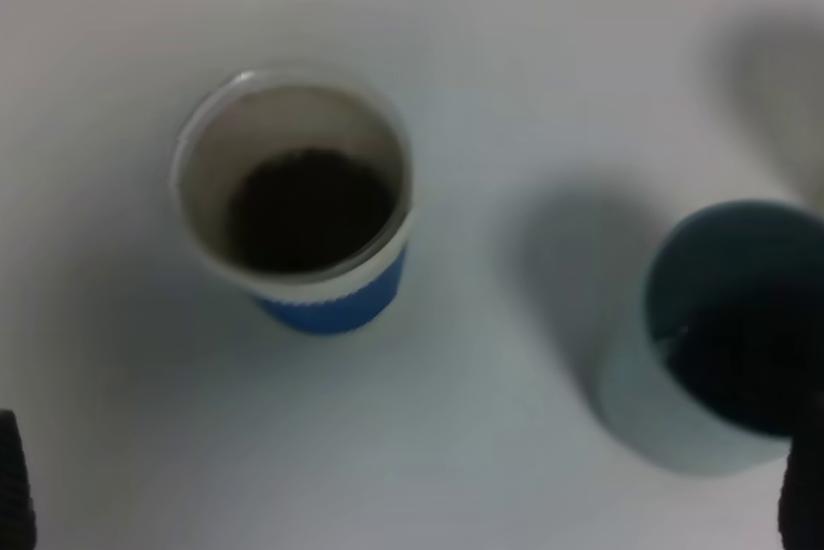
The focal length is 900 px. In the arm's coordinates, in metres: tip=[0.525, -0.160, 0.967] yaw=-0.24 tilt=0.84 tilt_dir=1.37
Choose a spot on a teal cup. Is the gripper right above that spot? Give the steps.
Teal cup: at (724, 351)
Spot straight below the gripper: below the image
Error right in the image ≈ 0.113 m
Error up in the image ≈ 0.090 m
Image right, in the arm's axes = (cos(yaw), sin(yaw)) = (cos(-0.24), sin(-0.24)) = (0.971, -0.238)
Image up, in the arm's axes = (-sin(yaw), cos(yaw)) = (0.238, 0.971)
Move = error right * image right + error up * image up = 0.113 * (0.971, -0.238) + 0.090 * (0.238, 0.971) = (0.131, 0.060) m
Goal = tip + move = (0.525, -0.160) + (0.131, 0.060) = (0.656, -0.100) m
Length of the move = sqrt(0.131^2 + 0.060^2) = 0.144 m
Lined up (within 0.02 m)? 0.144 >= 0.02, so no
